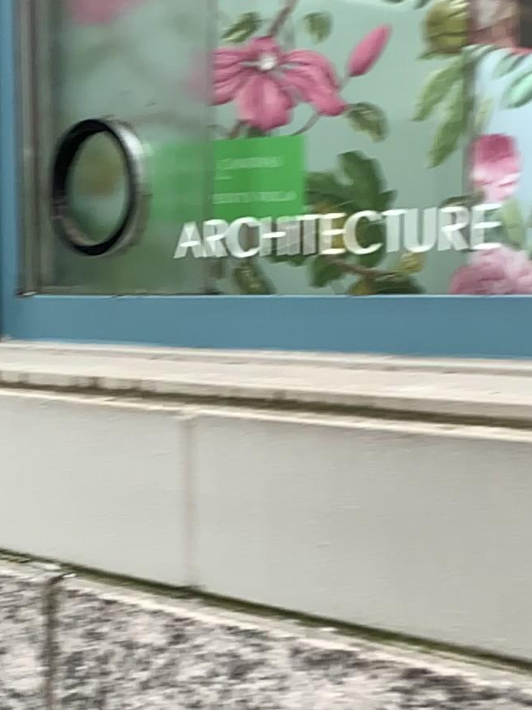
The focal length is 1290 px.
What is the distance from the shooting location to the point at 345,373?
92 centimetres

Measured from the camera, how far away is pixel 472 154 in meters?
1.06

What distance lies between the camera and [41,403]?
41.9 inches

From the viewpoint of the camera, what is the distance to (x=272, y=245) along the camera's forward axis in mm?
1205

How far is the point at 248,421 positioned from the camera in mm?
910

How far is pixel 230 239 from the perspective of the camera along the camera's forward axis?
1233 mm

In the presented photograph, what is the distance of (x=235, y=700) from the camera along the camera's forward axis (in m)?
0.89

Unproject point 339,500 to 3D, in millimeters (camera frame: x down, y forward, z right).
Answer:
(97, 856, 49)

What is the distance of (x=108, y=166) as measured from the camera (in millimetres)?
1345

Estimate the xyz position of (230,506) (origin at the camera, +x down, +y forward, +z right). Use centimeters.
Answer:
(11, 92, -3)

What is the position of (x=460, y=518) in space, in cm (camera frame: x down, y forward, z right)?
(10, 79, 12)

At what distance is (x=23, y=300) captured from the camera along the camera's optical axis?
1.33 metres
